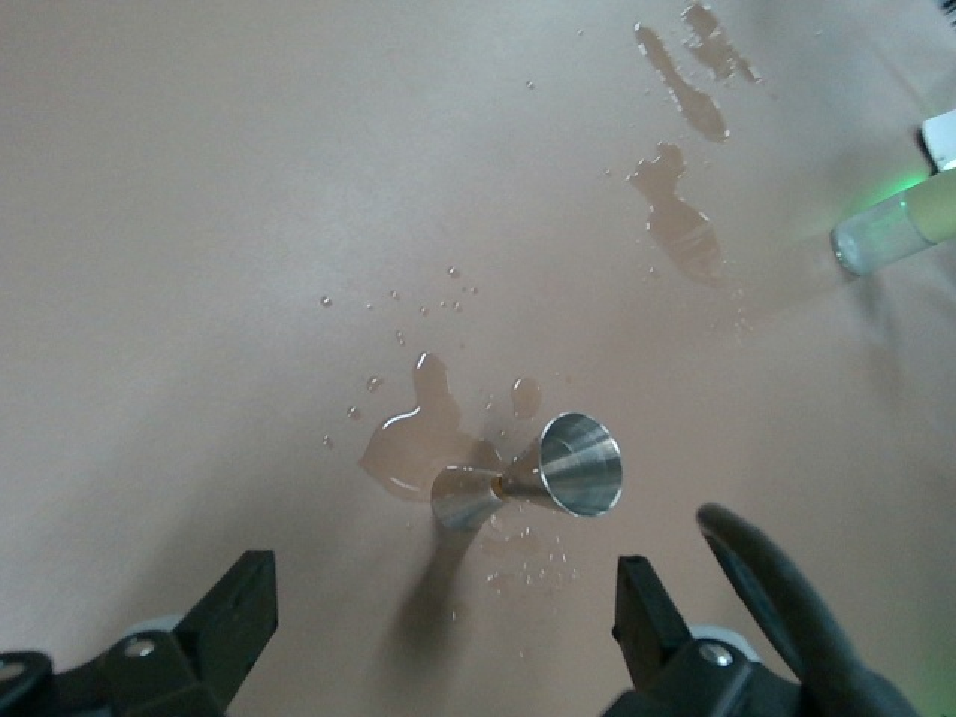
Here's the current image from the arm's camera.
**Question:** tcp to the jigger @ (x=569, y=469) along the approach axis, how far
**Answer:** 11.6 centimetres from the fingertips.

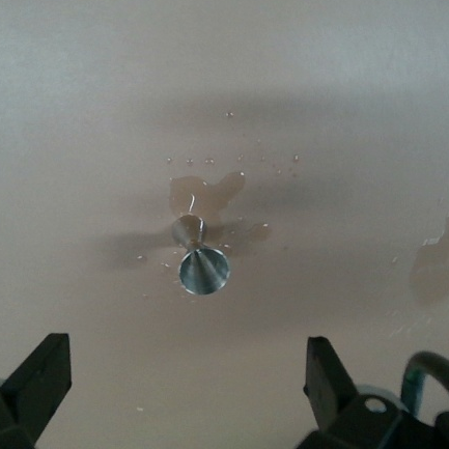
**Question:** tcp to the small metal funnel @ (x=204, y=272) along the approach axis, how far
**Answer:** 21.7 centimetres from the fingertips.

